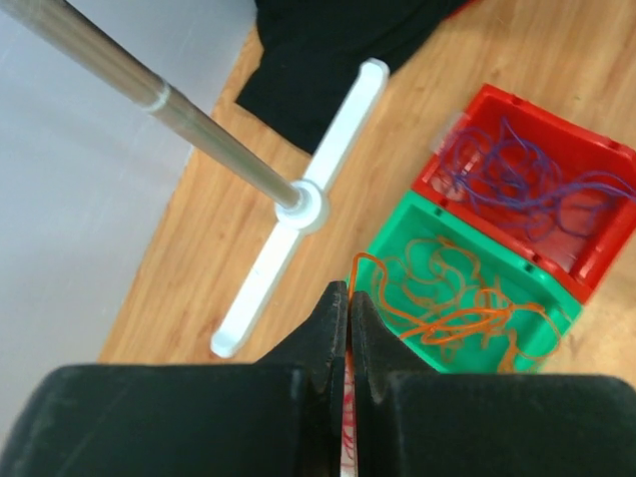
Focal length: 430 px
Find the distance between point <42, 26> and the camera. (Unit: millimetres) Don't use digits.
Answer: two hundred five millimetres
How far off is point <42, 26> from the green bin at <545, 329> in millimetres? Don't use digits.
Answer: three hundred ninety-one millimetres
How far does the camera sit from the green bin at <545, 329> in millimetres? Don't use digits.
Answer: three hundred fifty-three millimetres
